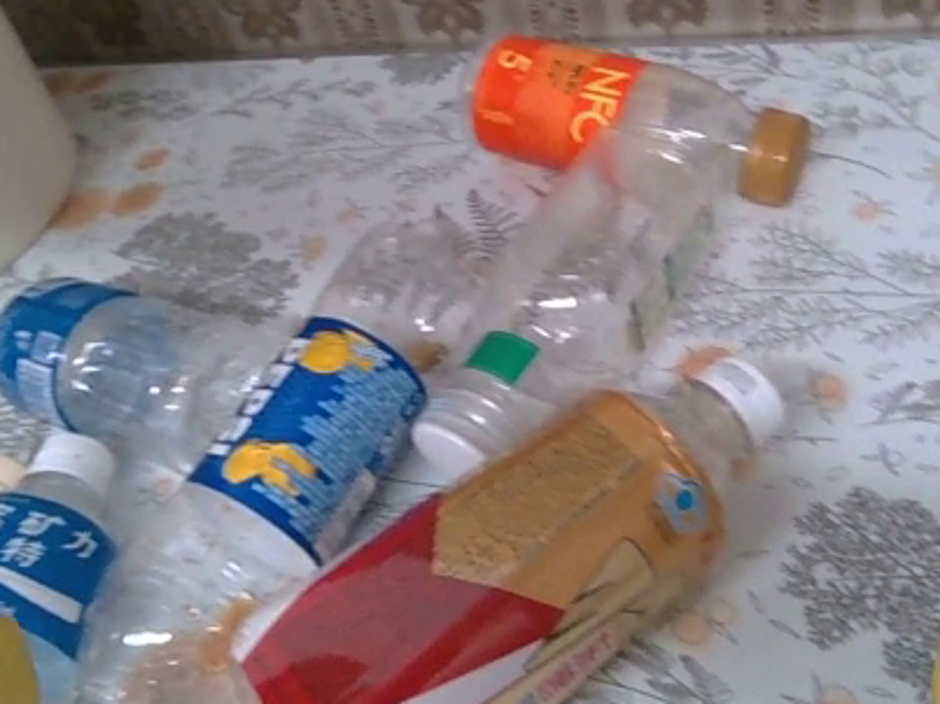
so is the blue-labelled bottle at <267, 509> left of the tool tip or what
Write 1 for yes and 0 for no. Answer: 1
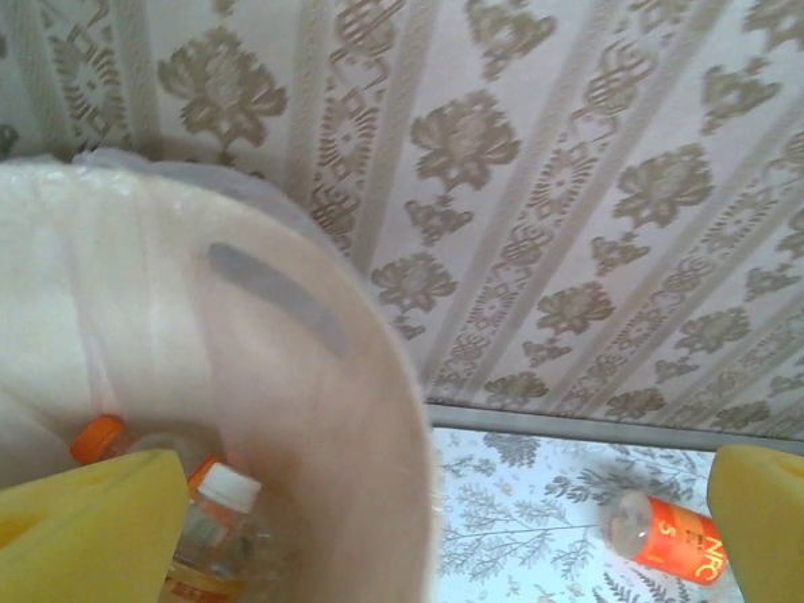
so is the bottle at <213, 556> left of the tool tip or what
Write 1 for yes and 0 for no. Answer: 1
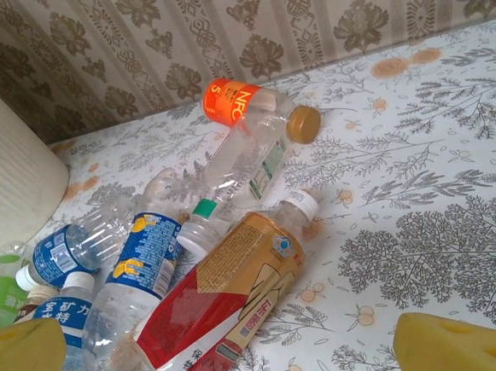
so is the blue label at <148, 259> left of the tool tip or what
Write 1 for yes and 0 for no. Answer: 1
